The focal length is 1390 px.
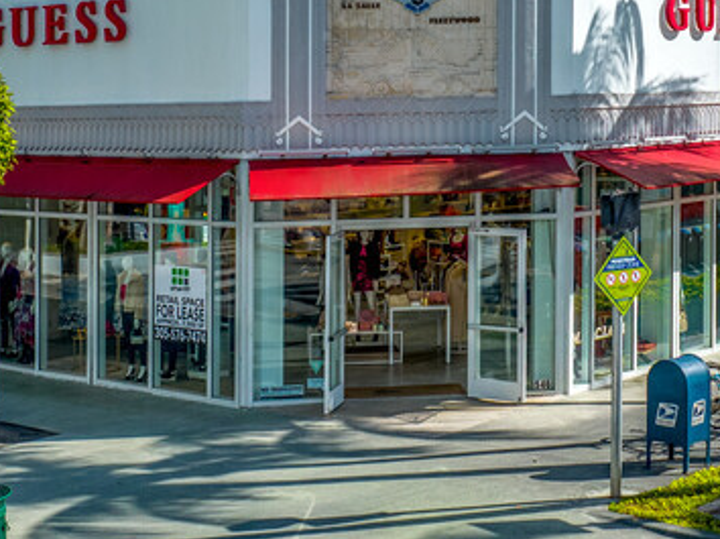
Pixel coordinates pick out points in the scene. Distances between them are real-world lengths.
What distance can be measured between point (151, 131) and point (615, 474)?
8.54 meters

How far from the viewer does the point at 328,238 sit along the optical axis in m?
18.6

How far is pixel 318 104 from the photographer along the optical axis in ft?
60.7

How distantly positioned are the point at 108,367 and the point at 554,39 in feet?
26.5

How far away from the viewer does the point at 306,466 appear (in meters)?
16.1

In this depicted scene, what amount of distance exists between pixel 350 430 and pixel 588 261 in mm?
4388

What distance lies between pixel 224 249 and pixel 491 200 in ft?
12.4

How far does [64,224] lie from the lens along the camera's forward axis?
21.1 m

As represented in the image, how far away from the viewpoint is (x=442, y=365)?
67.3 ft

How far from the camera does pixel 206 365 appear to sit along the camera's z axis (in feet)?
63.8

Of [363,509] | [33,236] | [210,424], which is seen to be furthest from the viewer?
[33,236]

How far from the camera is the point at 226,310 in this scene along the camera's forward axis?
62.5ft

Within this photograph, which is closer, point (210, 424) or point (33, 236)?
point (210, 424)

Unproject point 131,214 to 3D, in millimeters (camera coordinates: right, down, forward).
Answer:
(-3307, -800, 20127)

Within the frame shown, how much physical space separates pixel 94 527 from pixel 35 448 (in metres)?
3.49

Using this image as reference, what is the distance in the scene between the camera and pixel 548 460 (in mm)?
16234

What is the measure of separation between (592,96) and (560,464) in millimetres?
5990

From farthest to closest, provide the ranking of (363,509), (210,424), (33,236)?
(33,236), (210,424), (363,509)

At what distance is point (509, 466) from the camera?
1602cm

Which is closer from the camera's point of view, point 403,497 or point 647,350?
point 403,497

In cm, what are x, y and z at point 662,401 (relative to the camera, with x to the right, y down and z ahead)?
(340, 148, 1570)

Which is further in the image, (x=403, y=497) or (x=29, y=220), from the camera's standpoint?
(x=29, y=220)

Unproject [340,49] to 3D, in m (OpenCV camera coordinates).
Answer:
(-0.26, -2.96, 18.54)
